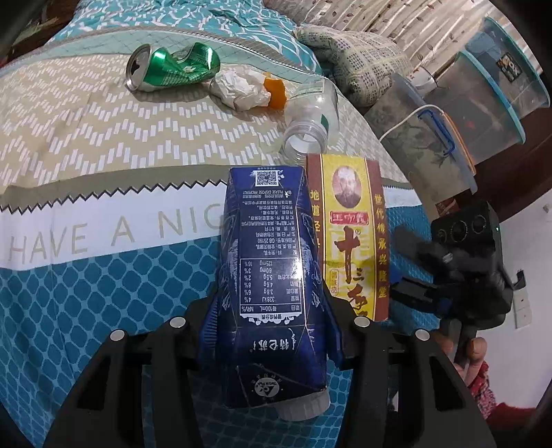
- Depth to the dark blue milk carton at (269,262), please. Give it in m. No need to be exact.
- 0.09 m
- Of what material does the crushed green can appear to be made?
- The crushed green can appears to be made of thin metal.
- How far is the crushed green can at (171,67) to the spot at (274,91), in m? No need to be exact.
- 0.12 m
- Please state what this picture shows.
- The picture shows a black gripper at a dark blue package above a patterned bed, on which several other items, including a yellow box and a crushed can, are lying.
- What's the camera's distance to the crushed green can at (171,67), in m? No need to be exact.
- 0.14 m
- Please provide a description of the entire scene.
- A bed with a blue, white and beige patterned cover holds a crushed green can, a crumpled white tissue, a clear plastic bottle, a yellow and red box with Chinese characters, and a dark blue package positioned between black gripper jaws. On the right, a hand is visible beside a second black device. Clear plastic storage bins stand beyond the bed, and a pillow lies near its far end.
